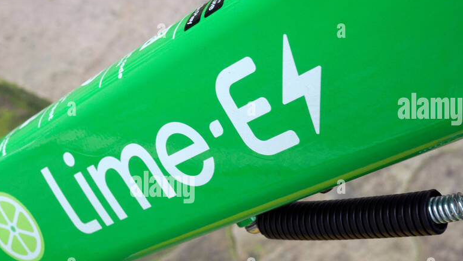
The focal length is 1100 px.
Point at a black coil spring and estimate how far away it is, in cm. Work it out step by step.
Position in the image: (352, 218)
Edges: (257, 225), (444, 225)
Span in the image = 444 - 257 = 187 px
Physical span ~ 12.5 cm
Depth = focal length * physical span / span in the image = 1100 * 12.5 / 187 = 73.5 cm
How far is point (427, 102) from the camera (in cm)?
63.2
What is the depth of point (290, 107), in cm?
66.5
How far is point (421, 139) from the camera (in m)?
0.646
